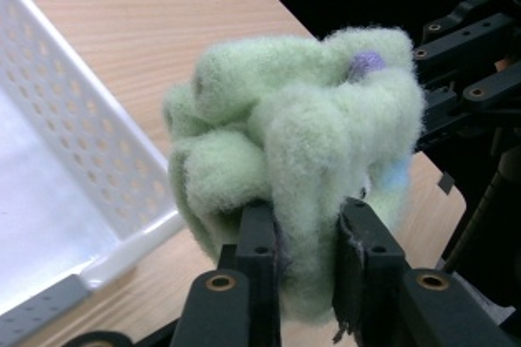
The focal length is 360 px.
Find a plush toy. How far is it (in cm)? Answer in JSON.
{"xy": [297, 166], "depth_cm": 8.3}
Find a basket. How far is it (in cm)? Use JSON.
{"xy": [73, 141], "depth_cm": 21.9}
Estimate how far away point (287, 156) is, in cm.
8.3
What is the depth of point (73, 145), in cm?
22.0
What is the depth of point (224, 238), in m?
0.10
